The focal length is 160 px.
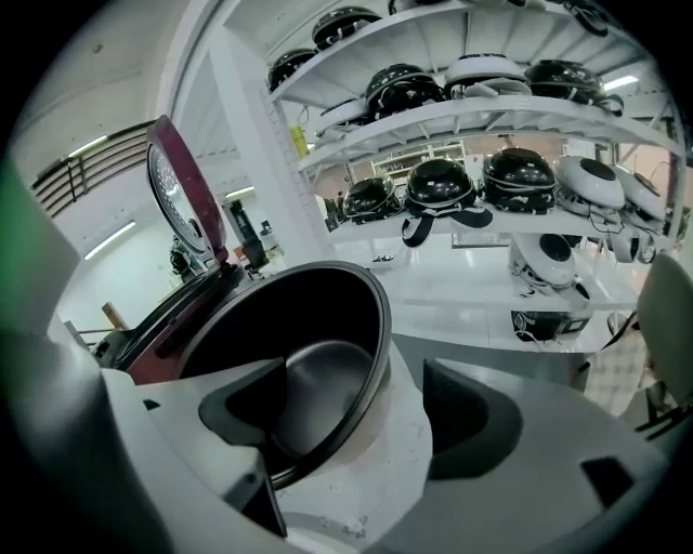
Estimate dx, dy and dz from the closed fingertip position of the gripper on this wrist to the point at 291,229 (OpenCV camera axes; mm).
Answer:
(-315, -340, 750)

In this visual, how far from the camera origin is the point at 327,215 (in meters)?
4.717

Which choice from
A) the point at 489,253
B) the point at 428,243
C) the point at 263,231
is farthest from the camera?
the point at 263,231

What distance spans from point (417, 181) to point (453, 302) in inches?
24.24

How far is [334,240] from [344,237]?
0.082 metres

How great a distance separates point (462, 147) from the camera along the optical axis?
3479 mm

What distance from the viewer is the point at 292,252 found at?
0.965m

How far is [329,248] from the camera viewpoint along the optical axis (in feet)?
3.303

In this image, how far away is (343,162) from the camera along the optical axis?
1053mm

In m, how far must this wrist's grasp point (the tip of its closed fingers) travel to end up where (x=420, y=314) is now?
0.800

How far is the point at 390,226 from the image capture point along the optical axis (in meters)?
0.770

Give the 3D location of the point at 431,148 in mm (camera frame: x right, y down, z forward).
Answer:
(2569, -4205, 4028)

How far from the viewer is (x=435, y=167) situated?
23.04 inches

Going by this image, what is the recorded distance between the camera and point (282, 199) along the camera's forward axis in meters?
0.760

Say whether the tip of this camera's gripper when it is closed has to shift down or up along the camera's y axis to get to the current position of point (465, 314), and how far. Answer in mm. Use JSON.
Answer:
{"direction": "down", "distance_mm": 110}

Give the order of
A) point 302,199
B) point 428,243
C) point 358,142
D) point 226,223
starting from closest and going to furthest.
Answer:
point 358,142, point 302,199, point 428,243, point 226,223

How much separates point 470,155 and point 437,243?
4.742m

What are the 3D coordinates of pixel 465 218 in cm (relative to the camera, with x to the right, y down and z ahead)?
(40.2, -22.3, 48.5)

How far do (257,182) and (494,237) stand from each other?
175.7 cm

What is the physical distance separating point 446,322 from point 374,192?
31.42 inches

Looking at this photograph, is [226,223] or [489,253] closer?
[489,253]

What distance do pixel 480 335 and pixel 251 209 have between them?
6.951 metres

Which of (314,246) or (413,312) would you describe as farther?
(314,246)

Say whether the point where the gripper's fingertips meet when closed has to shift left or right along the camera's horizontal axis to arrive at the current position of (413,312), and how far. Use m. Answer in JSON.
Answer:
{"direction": "right", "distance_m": 0.339}

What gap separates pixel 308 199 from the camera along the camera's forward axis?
2.740ft

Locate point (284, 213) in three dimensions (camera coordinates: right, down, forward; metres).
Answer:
(-0.353, -0.366, 0.809)

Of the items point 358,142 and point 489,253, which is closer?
point 358,142
